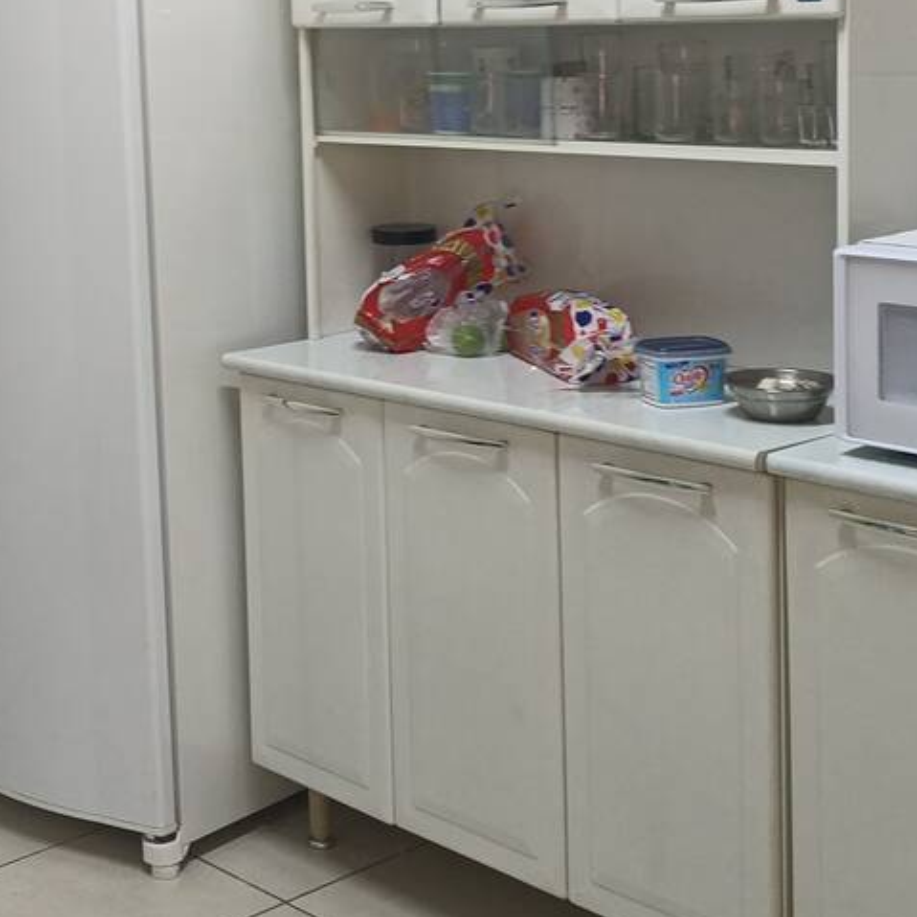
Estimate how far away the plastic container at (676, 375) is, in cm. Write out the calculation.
Endpoints: (635, 371), (727, 371)
Actual span ~ 12.8 cm
Span in pixels = 727 - 635 = 92 px
Focal length ~ 1990 px
Depth = focal length * actual span / span in pixels = 1990 * 12.8 / 92 = 276.9 cm
